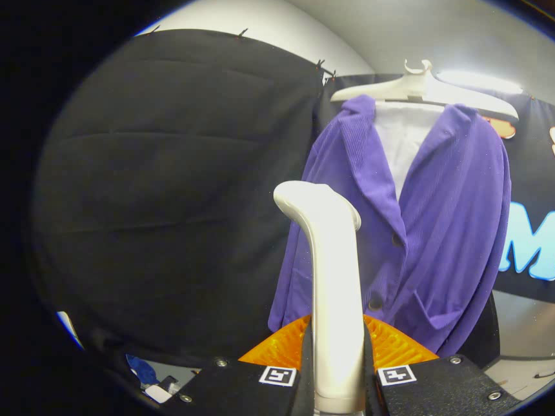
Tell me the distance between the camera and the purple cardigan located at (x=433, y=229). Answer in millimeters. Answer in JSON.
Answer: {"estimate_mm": 221}
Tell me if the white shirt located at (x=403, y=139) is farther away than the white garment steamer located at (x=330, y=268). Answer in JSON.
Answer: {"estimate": true}
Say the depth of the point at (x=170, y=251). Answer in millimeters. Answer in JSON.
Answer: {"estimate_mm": 734}
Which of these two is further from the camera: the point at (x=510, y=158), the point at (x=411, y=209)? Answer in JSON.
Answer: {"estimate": "point at (x=510, y=158)"}
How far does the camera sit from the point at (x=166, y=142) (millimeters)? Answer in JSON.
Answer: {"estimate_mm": 650}
